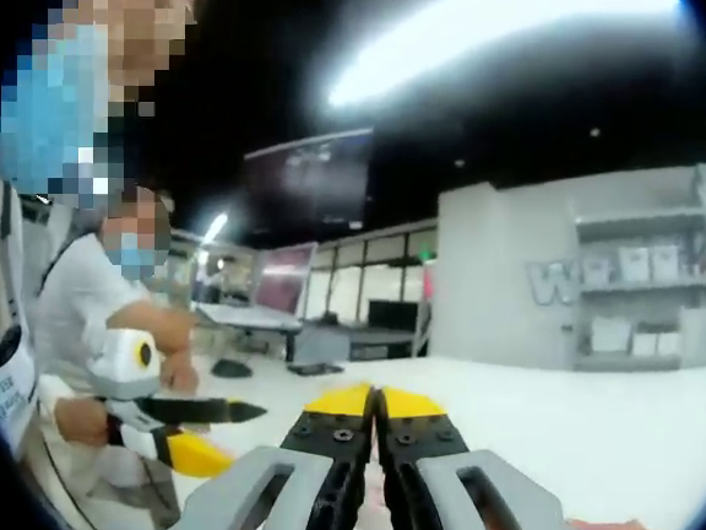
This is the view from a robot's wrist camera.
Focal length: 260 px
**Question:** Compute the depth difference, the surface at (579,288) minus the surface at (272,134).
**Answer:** Roughly -0.95 meters

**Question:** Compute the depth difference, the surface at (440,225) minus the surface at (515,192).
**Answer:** Roughly 0.84 meters

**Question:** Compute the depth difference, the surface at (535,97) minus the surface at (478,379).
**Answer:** Roughly 0.99 meters

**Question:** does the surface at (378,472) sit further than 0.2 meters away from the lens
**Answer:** Yes

